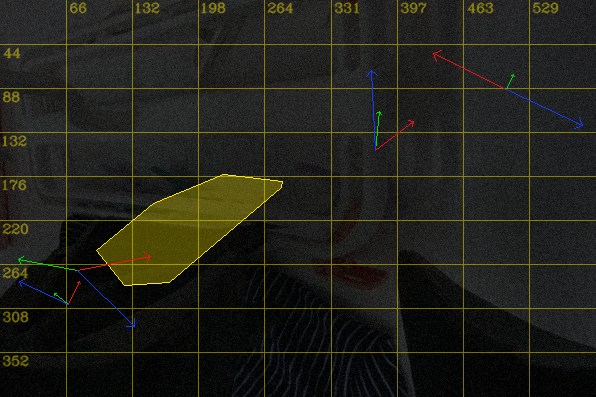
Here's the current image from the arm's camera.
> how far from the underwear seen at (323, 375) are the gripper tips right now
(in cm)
13.6 centimetres away.
